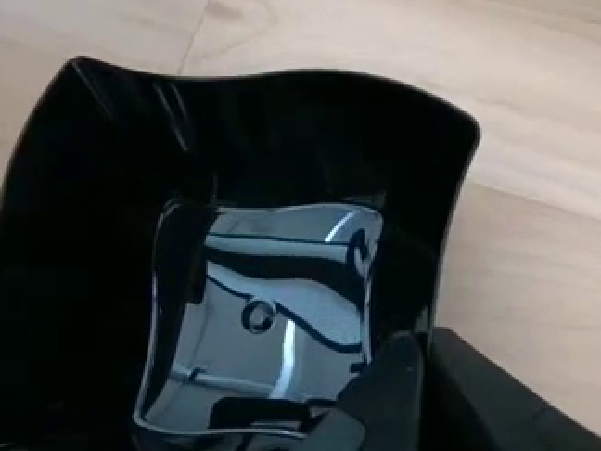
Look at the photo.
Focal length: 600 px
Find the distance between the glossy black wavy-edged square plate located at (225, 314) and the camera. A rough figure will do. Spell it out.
fourteen centimetres
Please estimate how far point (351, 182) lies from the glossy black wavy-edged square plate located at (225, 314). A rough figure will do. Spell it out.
four centimetres
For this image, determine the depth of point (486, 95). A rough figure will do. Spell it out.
fifteen centimetres
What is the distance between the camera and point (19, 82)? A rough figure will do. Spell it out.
seventeen centimetres
